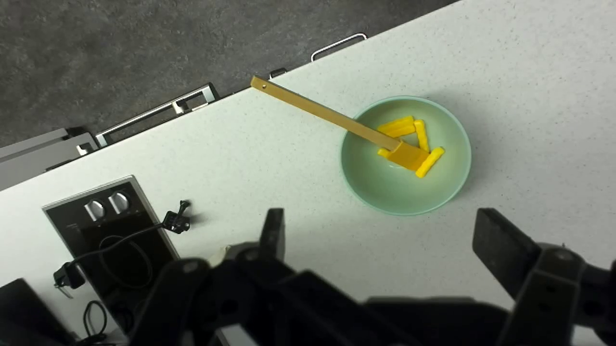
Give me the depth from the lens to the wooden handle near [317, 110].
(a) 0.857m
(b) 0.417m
b
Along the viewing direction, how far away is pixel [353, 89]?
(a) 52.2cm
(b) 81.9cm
a
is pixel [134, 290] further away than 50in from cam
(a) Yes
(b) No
b
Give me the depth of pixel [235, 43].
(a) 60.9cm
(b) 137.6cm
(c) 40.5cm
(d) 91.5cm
b
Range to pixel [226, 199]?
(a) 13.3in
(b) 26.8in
b
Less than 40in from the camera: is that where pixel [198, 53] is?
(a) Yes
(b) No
b
